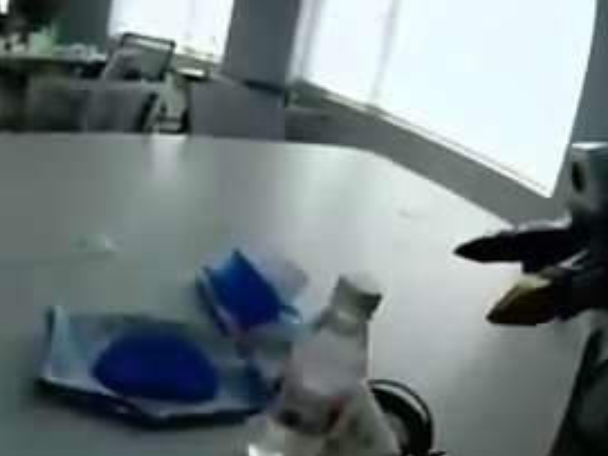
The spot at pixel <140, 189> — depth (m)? 0.791 meters
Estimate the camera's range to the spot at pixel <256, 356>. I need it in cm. 49.8 centimeters
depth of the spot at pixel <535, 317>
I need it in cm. 31.4 centimeters
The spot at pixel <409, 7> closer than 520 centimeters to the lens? yes
